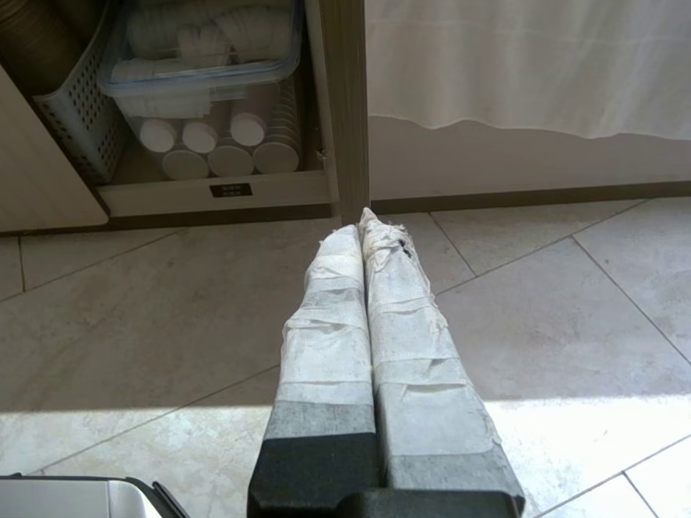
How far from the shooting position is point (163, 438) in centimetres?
70.8

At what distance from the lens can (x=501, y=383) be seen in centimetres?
72.9

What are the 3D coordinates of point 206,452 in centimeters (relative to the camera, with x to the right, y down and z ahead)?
(-19.7, 27.4, 69.3)

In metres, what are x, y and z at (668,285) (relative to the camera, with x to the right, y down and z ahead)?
(0.507, 0.042, 0.805)

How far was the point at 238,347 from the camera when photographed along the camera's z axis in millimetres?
785

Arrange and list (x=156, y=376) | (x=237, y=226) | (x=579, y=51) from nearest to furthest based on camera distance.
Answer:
(x=579, y=51)
(x=156, y=376)
(x=237, y=226)

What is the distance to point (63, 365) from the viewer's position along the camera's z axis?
0.78 meters

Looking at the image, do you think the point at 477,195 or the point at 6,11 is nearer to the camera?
the point at 6,11

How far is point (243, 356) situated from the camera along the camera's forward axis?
776 millimetres

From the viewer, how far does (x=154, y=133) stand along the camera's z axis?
787 millimetres

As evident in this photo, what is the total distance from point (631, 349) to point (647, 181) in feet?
1.00

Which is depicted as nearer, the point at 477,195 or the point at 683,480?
the point at 683,480

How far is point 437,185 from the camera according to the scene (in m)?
0.86

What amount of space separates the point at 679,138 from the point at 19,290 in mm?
1116

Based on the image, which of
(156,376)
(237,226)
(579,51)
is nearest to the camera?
(579,51)

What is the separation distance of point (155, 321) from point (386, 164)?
46.1cm

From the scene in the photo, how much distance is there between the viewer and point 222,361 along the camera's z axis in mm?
772

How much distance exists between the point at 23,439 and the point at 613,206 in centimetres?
103.8

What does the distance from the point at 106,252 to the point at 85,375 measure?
24.3 centimetres

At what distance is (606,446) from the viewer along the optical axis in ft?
2.20

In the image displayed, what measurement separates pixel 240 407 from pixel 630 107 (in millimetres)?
694

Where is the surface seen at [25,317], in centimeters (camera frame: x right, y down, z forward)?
(-55.9, 10.2, 83.9)

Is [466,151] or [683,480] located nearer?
[683,480]
